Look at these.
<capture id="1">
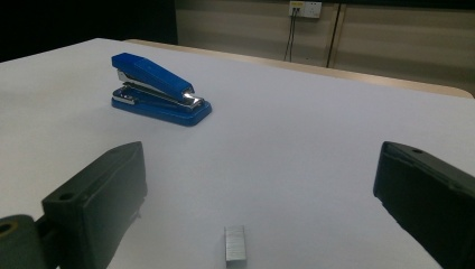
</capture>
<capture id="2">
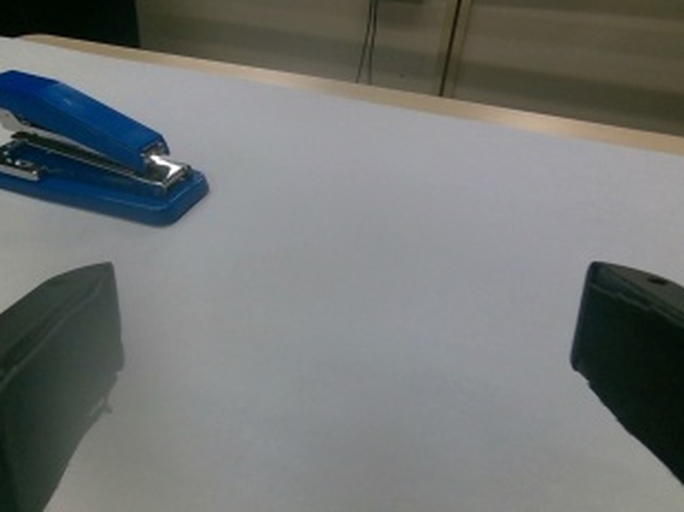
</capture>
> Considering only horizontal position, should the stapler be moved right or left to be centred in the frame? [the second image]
Right
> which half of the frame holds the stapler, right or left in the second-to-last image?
Left
